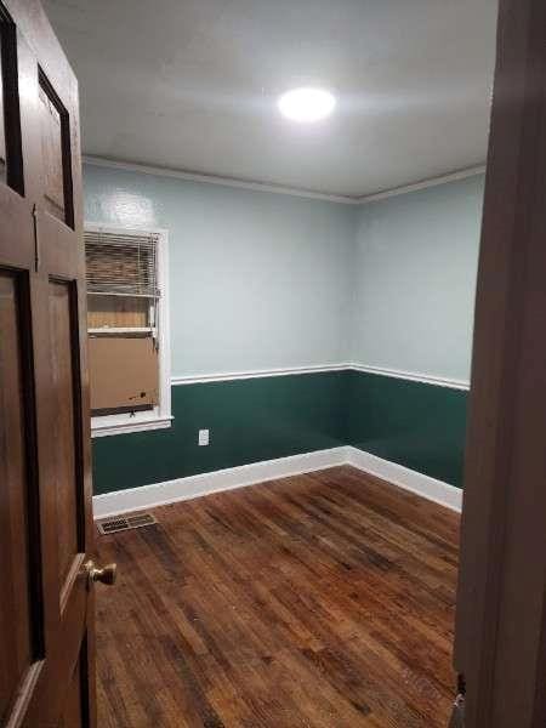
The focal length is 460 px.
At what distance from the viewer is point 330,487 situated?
3.65 meters

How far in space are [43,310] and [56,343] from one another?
5.2 inches

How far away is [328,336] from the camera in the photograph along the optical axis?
156 inches

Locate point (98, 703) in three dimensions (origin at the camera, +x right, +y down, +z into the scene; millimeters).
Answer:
(-637, 1241, 1665)

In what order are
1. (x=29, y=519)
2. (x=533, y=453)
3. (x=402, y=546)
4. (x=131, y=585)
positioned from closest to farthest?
(x=533, y=453) → (x=29, y=519) → (x=131, y=585) → (x=402, y=546)

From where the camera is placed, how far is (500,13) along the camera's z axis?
464 mm

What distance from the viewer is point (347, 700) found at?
5.55 ft

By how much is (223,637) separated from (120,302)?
6.87ft

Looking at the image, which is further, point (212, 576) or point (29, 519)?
point (212, 576)

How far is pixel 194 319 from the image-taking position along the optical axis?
330 cm

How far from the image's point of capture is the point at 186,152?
2.70m

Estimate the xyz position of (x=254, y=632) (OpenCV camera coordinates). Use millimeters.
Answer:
(-84, 1202, 2035)

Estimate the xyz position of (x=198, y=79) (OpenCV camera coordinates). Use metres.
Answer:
(-0.29, -1.12, 1.80)

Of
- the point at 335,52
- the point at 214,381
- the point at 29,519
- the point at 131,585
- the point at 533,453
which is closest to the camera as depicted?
the point at 533,453

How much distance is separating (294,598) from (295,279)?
7.70 ft

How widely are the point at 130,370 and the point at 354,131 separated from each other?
2010mm

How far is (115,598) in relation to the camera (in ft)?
7.41

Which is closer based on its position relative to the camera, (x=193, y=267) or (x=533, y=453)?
(x=533, y=453)

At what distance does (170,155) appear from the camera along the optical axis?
2.77 metres

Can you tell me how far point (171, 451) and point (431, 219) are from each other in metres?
2.54

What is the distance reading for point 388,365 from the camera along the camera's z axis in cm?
377

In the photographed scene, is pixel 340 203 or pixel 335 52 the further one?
pixel 340 203

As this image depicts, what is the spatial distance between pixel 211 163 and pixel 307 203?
1.01 metres
